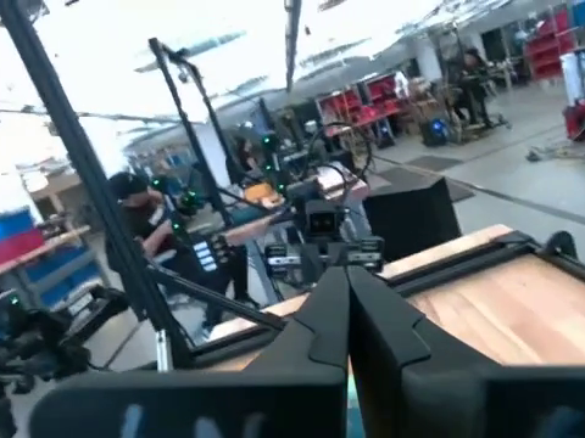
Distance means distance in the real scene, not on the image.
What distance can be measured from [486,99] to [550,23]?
3.948ft

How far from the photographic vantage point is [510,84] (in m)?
5.444

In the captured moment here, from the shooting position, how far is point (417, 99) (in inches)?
217.87

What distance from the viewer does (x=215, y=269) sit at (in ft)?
7.056

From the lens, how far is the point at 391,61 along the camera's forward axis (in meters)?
5.385

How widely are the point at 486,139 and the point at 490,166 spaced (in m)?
1.351

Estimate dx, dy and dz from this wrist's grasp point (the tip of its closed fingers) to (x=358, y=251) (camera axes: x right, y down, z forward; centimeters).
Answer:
(8.9, 3.3, 50.7)

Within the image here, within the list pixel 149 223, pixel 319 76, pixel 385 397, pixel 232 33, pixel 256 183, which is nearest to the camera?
pixel 385 397

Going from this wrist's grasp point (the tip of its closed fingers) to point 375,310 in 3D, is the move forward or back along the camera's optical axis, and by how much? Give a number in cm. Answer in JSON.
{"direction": "back", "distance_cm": 3.1}

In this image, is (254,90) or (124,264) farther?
(254,90)

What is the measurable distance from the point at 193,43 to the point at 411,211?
11.182ft

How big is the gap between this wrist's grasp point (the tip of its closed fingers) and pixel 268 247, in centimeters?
51.9

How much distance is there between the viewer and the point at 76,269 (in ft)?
13.724

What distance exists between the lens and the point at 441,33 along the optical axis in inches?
207.38

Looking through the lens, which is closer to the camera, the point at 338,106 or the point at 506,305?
the point at 506,305

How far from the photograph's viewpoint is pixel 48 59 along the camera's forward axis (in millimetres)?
693

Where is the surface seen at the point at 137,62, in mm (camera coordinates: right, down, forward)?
(-1729, -1747, 4427)

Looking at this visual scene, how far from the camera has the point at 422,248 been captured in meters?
2.614

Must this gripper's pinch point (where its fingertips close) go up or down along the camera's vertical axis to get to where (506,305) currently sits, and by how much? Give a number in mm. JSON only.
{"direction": "down", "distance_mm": 122}

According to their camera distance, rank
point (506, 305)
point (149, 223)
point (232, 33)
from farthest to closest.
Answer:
point (232, 33)
point (149, 223)
point (506, 305)

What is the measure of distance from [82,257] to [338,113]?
3.644 meters

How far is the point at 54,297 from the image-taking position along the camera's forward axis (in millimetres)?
3876

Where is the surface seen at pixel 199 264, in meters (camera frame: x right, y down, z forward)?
(-0.500, 0.246, 2.145)

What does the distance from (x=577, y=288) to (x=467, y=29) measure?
573.8 cm

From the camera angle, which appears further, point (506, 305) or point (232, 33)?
point (232, 33)

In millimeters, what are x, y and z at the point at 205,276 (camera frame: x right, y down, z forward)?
(-475, 316, 2178)

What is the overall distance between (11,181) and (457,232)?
4381 mm
